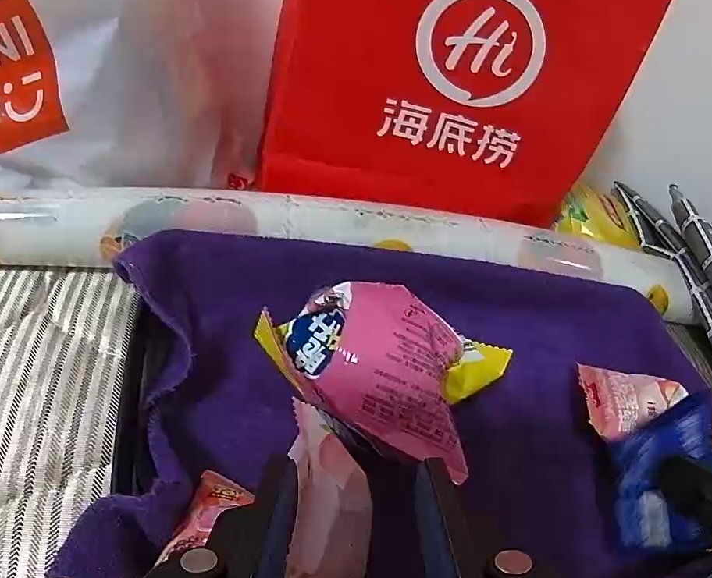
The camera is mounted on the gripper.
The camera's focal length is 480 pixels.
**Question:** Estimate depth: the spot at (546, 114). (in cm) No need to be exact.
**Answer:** 29

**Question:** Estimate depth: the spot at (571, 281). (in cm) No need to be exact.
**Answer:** 31

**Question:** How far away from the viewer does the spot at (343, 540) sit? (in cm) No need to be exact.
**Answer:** 13

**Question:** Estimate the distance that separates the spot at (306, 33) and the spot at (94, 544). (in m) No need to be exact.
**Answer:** 0.26

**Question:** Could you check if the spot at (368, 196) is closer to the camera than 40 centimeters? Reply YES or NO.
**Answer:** YES

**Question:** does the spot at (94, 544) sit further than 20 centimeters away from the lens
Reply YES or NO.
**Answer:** NO

